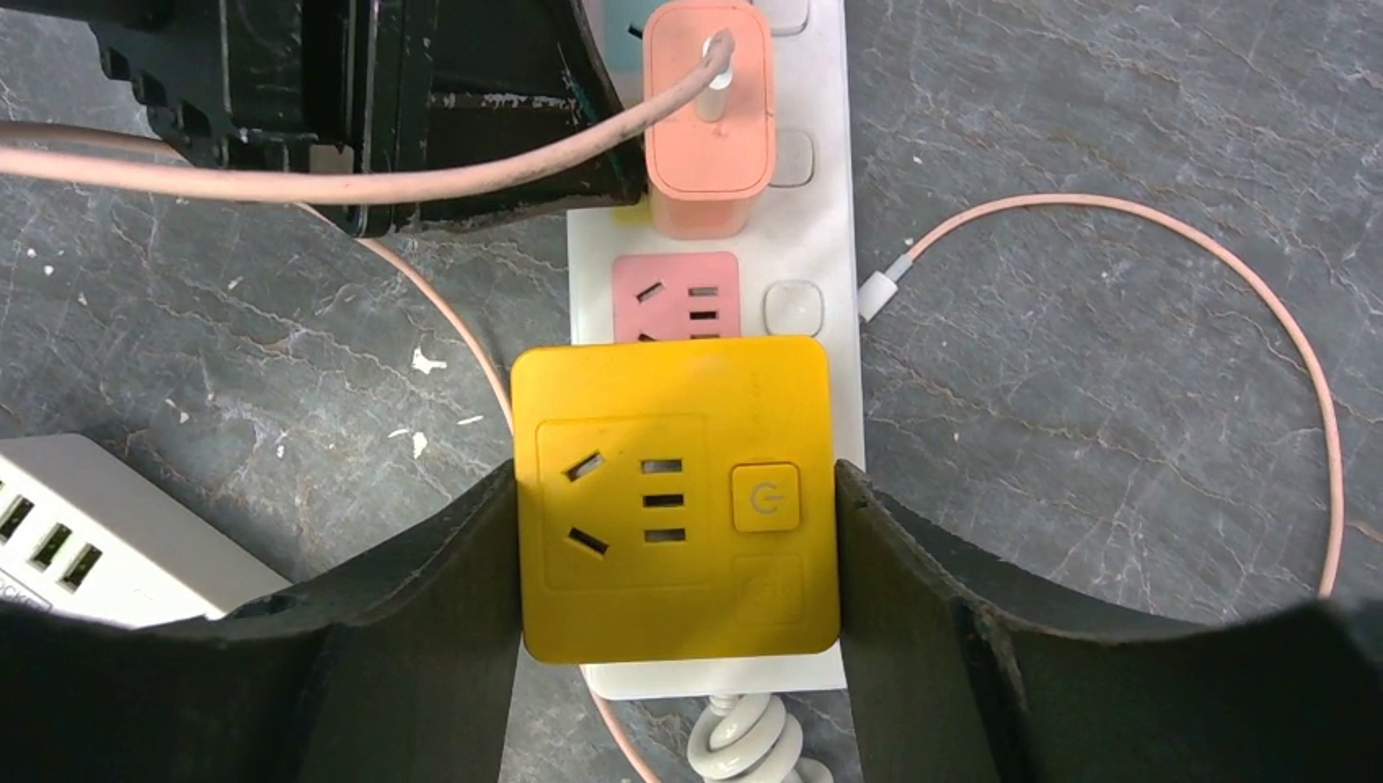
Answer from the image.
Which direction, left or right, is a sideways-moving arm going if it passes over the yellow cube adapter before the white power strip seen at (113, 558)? left
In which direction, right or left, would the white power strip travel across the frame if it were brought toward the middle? right
